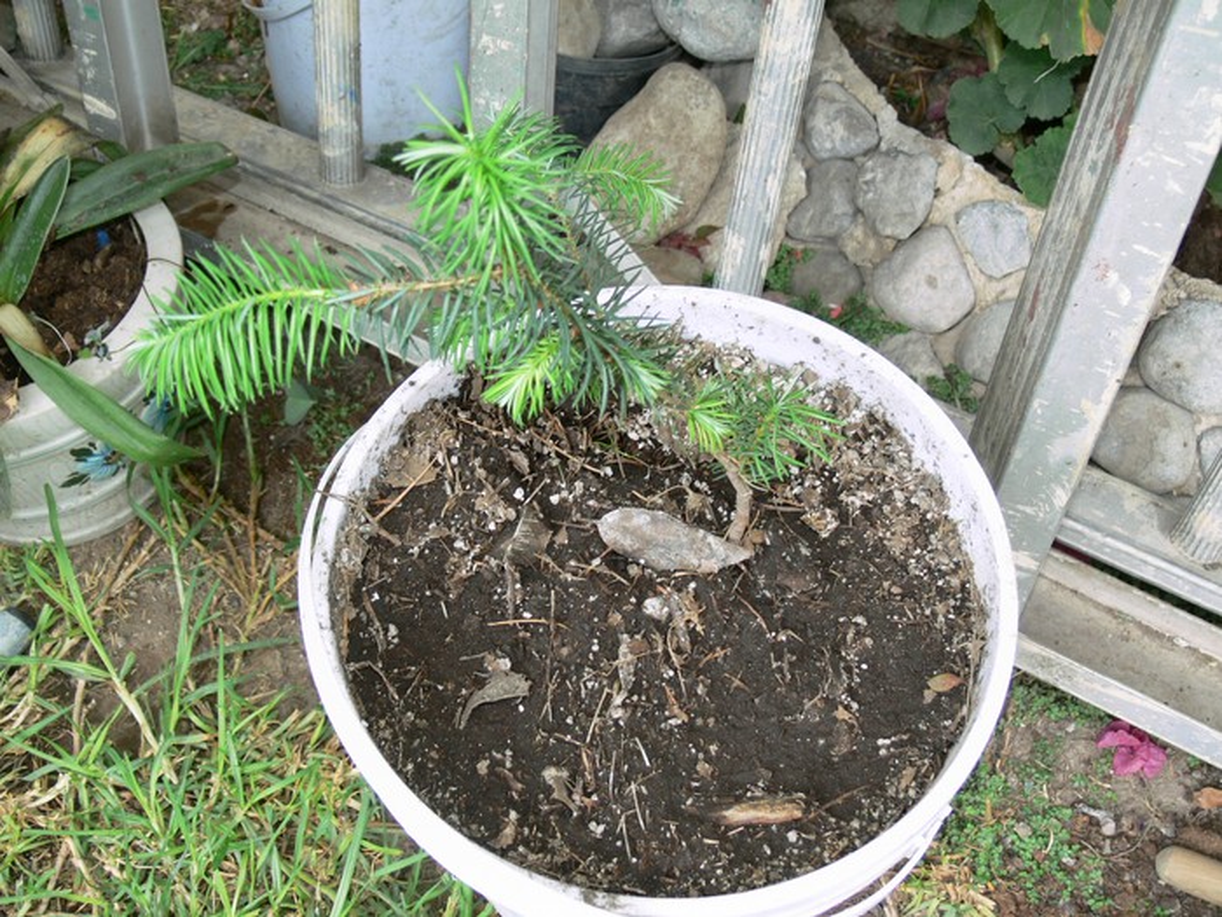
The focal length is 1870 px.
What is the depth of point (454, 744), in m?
0.83
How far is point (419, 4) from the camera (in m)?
1.25
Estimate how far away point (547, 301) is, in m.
0.74
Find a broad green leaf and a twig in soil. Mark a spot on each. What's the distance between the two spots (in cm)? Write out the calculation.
Broad green leaf: pixel (137, 182), depth: about 105.4 cm
Twig in soil: pixel (755, 811), depth: about 81.1 cm
Difference across the image: about 45.0 cm
Depth difference = 105.4 - 81.1 = 24.3 cm
Straight-line distance = sqrt(difference across the image^2 + depth difference^2) = sqrt(45.0^2 + 24.3^2) = 51.1 cm
